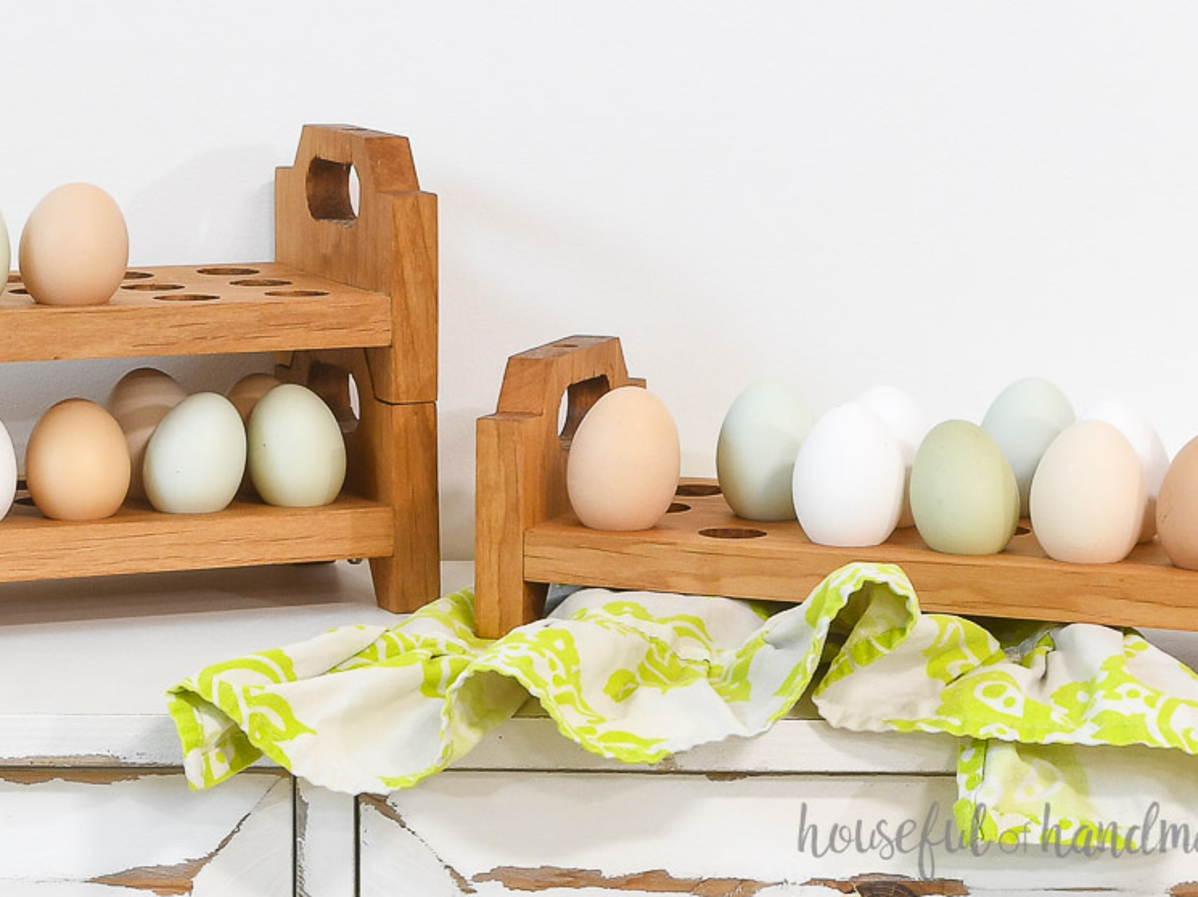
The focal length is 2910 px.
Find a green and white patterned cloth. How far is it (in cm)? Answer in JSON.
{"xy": [724, 687], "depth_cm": 108.9}
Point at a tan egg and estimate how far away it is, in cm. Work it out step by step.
Pixel: (623, 462)
Endpoints: (608, 526), (639, 388)
Size in the image = sqrt((639 - 608)^2 + (526 - 388)^2) = 141 px
Real size ≈ 5.6 cm
Depth = focal length * real size / size in the image = 2910 * 5.6 / 141 = 115.6 cm
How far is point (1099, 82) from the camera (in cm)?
140.0
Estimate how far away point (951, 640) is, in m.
1.087
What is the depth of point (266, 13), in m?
1.387
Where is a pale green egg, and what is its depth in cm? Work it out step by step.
Pixel: (1026, 426)
Endpoints: (1018, 510), (1034, 378)
Size in the image = sqrt((1034 - 1018)^2 + (510 - 378)^2) = 133 px
Real size ≈ 5.4 cm
Depth = focal length * real size / size in the image = 2910 * 5.4 / 133 = 118.2 cm
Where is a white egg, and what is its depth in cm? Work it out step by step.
Pixel: (1089, 495)
Endpoints: (1083, 563), (1094, 420)
Size in the image = sqrt((1094 - 1083)^2 + (563 - 420)^2) = 143 px
Real size ≈ 5.4 cm
Depth = focal length * real size / size in the image = 2910 * 5.4 / 143 = 109.9 cm
